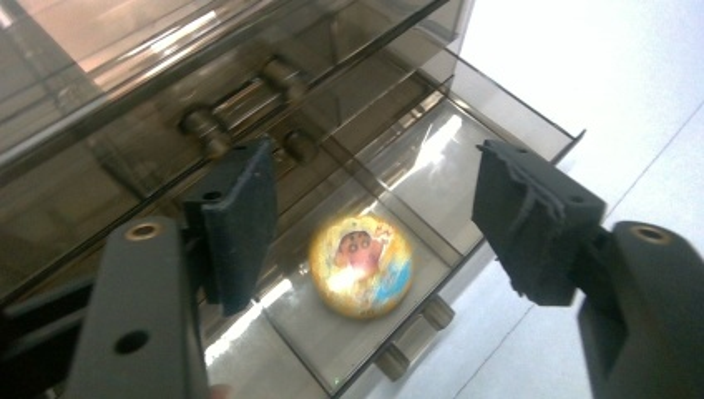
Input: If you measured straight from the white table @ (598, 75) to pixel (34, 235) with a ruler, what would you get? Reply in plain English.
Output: The distance of the white table @ (598, 75) from pixel (34, 235) is about 263 millimeters.
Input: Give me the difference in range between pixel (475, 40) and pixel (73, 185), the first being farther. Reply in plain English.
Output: Relative to pixel (73, 185), pixel (475, 40) is further back by 142 millimeters.
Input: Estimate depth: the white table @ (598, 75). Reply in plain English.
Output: The camera's distance to the white table @ (598, 75) comes out to 207 millimeters.
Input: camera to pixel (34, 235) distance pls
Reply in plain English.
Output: Along the camera's viewing axis, pixel (34, 235) is 81 millimeters out.
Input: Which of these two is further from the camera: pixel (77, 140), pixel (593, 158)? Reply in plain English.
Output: Depth comparison of pixel (77, 140) and pixel (593, 158): the farther is pixel (593, 158).
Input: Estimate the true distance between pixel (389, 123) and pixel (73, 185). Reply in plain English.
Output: From pixel (389, 123) to pixel (73, 185) it is 144 millimeters.
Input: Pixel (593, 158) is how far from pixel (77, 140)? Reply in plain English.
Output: A straight line from pixel (77, 140) to pixel (593, 158) would be 209 millimeters long.
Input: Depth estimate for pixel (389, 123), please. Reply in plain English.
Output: From the lens, pixel (389, 123) is about 192 millimeters away.
